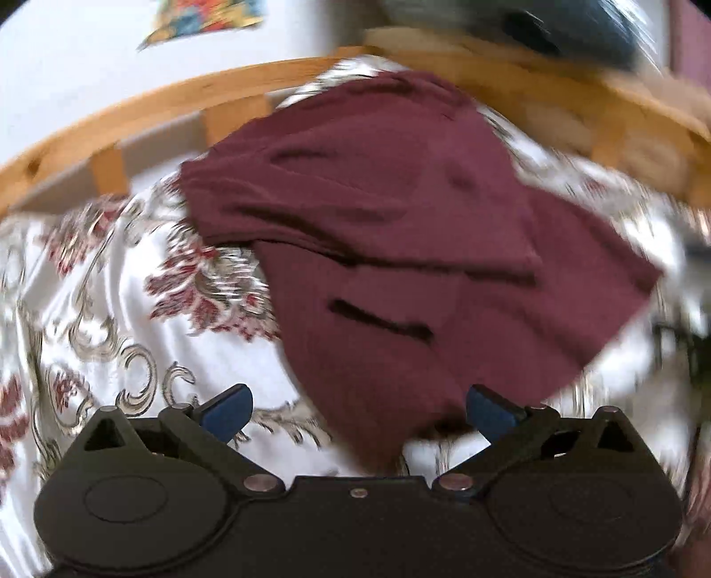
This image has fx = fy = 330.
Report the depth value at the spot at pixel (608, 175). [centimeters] 39.3 cm
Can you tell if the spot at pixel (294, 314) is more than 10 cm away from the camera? yep
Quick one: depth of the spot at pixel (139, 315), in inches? 9.9 in
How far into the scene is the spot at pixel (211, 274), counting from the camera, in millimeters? 286 mm
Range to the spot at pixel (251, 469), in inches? 2.5 in
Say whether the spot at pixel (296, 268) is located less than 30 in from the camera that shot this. yep
